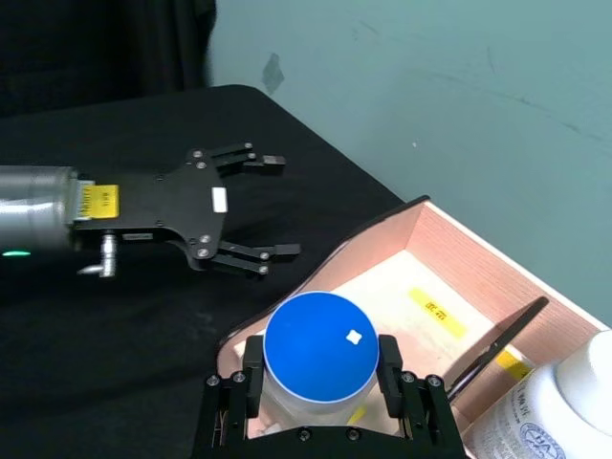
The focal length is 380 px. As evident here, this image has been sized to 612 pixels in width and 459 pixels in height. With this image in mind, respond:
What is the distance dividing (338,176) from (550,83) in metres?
0.283

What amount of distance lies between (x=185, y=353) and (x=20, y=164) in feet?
1.235

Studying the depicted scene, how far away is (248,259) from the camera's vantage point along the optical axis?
26.1cm

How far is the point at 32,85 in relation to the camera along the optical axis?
740 millimetres

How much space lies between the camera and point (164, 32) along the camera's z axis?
30.32 inches

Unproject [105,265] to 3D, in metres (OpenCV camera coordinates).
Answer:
(-0.125, 0.023, 0.237)

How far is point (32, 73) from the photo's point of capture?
2.396 feet

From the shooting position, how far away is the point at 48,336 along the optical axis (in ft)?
1.057

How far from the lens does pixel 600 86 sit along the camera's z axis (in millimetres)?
314

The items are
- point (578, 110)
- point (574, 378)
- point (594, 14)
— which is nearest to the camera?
point (574, 378)

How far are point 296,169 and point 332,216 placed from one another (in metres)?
0.108

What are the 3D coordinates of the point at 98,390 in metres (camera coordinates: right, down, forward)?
(-0.162, 0.127, 0.295)

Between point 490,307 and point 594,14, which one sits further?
point 594,14

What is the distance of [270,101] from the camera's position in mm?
716

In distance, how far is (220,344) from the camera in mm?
239

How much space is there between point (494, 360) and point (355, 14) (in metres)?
0.457

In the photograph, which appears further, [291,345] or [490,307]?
[490,307]

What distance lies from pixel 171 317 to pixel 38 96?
68.1 centimetres

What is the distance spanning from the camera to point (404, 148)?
1.665 ft

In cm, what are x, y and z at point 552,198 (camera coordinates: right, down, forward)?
(24.9, -3.1, 37.5)

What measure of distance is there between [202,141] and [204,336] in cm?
35.0

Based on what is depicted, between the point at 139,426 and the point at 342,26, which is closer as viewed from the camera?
the point at 139,426

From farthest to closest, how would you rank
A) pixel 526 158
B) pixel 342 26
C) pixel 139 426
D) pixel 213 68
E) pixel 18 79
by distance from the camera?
pixel 213 68 → pixel 18 79 → pixel 342 26 → pixel 526 158 → pixel 139 426
